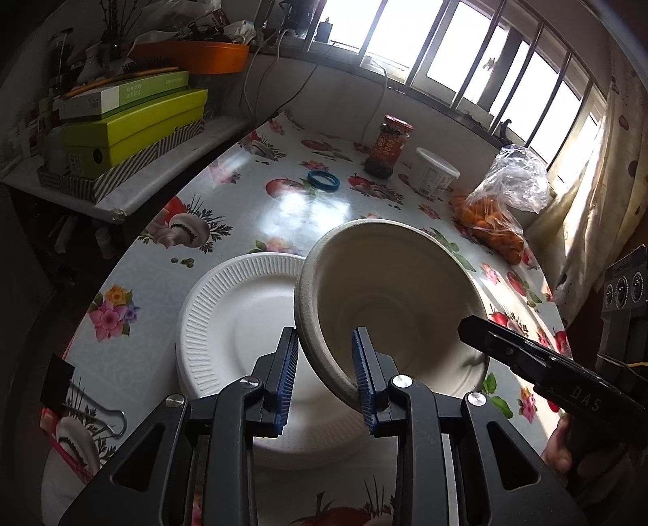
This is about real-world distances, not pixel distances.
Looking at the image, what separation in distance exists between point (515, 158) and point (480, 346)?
513 mm

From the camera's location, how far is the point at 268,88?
0.512 meters

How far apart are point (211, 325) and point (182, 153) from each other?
0.371m

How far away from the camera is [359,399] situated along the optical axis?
9.4 cm

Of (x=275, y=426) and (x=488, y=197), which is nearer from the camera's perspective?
(x=275, y=426)

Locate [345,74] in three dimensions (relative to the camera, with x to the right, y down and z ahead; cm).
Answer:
(5.8, -49.8, 47.9)

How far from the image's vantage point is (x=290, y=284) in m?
0.225

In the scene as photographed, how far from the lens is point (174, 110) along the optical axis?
1.023 ft

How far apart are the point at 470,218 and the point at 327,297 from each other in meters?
0.469

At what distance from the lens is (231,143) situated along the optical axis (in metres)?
0.521

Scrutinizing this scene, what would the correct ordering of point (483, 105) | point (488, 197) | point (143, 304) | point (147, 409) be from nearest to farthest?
point (147, 409) < point (143, 304) < point (488, 197) < point (483, 105)

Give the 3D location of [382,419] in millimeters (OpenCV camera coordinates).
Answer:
(19, 46, 66)

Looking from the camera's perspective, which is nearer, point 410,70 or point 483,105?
point 410,70

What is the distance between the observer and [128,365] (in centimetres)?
14.1

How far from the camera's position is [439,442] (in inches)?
1.97

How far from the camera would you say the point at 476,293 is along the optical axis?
15.5 cm

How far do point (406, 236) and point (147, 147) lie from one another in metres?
0.401

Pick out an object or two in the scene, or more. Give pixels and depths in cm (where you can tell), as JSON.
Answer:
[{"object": "white tub", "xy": [435, 178], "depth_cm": 48.3}, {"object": "blue ring", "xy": [322, 181]}, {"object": "dark jar", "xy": [388, 147], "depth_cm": 45.0}]
